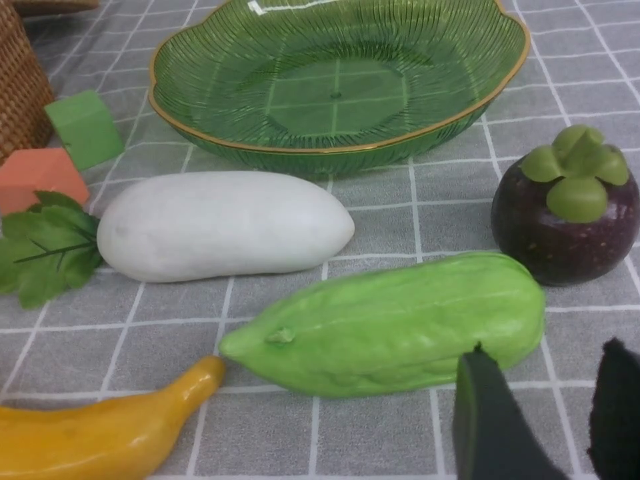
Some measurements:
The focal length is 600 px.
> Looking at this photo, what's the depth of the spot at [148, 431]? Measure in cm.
22.4 cm.
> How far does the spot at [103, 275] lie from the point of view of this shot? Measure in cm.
32.8 cm.
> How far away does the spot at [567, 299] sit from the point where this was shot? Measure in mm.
279 mm.
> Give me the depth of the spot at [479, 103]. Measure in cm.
33.1 cm.
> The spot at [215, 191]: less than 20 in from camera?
Yep.
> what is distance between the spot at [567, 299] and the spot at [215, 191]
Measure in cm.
17.1 cm.
